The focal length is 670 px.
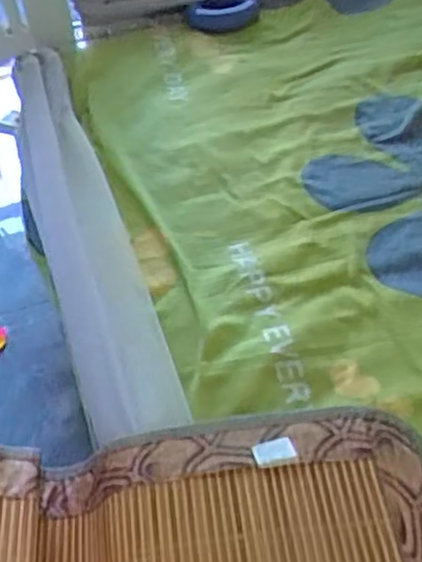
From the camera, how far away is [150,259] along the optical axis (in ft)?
2.698

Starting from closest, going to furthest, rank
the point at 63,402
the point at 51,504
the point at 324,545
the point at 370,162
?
the point at 324,545 < the point at 51,504 < the point at 370,162 < the point at 63,402

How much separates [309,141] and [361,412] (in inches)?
15.84

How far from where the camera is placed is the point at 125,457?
0.664 m

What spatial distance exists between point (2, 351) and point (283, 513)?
2.762 ft

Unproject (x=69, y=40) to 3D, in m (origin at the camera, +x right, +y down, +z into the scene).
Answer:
(-0.239, -0.407, 1.110)

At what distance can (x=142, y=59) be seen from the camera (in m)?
1.052

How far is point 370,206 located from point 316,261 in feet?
0.387

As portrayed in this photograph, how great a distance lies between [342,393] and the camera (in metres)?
0.707

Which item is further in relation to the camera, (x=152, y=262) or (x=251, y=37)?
(x=251, y=37)

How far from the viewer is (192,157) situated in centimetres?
91.3

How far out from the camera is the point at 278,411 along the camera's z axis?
2.256ft

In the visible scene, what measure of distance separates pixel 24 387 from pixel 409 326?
2.573 feet

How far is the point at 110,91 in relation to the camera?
1.023 meters

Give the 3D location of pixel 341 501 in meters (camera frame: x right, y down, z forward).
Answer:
(0.118, 0.202, 0.627)

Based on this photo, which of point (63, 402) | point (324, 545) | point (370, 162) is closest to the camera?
point (324, 545)

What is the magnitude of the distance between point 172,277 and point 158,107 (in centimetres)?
30.9

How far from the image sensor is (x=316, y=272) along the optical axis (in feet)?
2.600

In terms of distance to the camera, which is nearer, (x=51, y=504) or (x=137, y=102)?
(x=51, y=504)

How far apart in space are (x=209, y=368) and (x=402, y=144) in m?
0.440

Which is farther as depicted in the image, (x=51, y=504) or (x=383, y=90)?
(x=383, y=90)

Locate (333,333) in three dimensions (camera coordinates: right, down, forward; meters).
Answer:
(0.131, 0.057, 0.742)

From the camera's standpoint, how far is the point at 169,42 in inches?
42.04
